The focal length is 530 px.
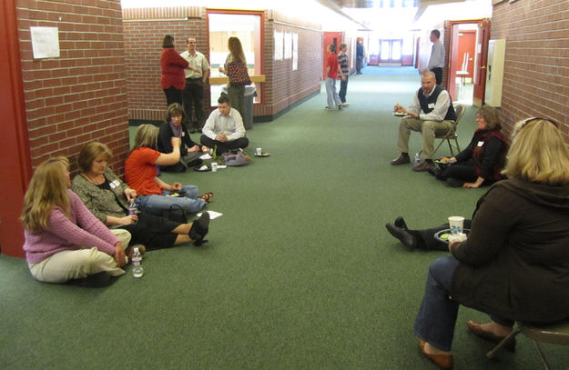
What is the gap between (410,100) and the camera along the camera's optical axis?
630 inches

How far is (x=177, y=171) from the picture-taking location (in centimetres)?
714

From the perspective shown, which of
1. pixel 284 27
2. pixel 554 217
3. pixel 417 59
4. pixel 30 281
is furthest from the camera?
pixel 417 59

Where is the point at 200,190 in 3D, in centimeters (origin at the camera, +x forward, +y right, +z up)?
(624, -98, -6)

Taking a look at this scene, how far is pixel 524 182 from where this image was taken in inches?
90.7

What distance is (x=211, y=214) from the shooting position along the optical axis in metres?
5.27

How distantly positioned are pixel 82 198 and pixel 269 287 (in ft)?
5.38

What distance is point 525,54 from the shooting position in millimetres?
7078

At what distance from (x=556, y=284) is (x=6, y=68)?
12.1 ft

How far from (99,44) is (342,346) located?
346 cm

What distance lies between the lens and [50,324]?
3.21 m

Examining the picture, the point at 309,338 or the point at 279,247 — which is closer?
the point at 309,338

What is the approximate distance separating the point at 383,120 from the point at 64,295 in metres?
9.49

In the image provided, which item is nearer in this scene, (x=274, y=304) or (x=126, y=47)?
(x=274, y=304)

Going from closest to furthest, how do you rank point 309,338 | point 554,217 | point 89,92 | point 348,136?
1. point 554,217
2. point 309,338
3. point 89,92
4. point 348,136

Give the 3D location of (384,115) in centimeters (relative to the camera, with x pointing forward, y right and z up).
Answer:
(1292, 243, 170)

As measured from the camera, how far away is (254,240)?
4613 mm

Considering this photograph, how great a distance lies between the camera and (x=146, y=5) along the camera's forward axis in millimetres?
10625

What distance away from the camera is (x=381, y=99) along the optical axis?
1645cm

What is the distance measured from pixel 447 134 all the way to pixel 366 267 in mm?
3961

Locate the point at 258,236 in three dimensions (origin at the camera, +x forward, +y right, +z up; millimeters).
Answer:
(4699, -233, -457)

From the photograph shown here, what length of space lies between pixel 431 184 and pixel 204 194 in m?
2.75
